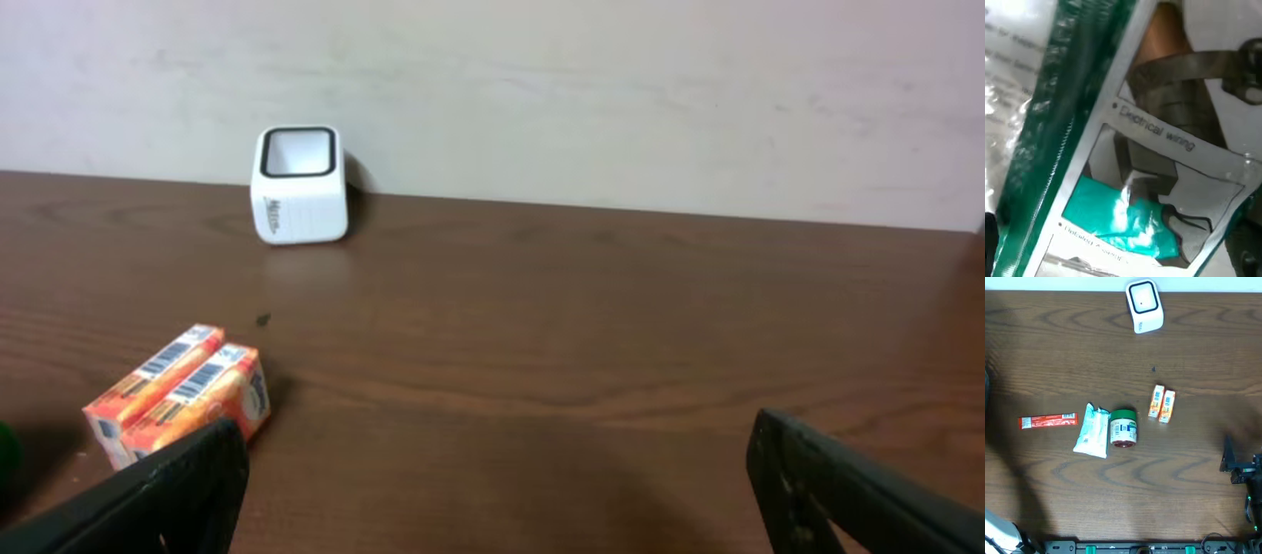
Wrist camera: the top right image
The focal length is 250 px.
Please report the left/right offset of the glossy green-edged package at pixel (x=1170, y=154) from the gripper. 20 mm to the right
